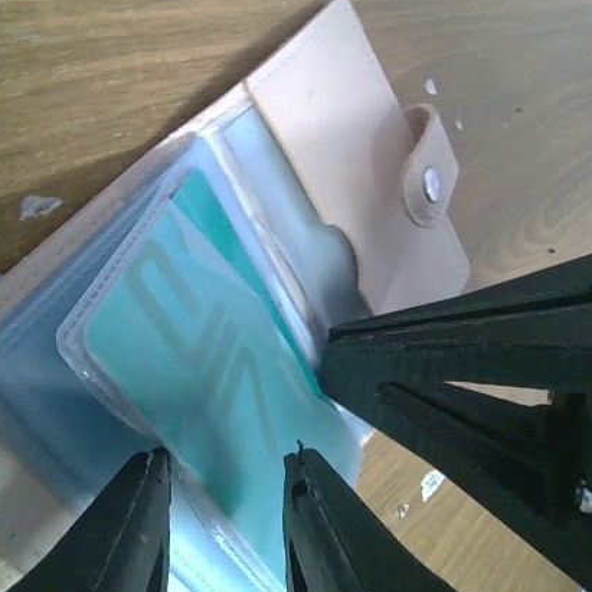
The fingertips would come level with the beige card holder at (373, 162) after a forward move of 9 cm.
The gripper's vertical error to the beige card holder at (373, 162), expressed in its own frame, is 3 cm up.
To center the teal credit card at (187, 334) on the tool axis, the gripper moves 1 cm left and 2 cm up.
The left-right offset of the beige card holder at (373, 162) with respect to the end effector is 4 cm right.
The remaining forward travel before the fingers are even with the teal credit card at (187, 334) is 2 cm.
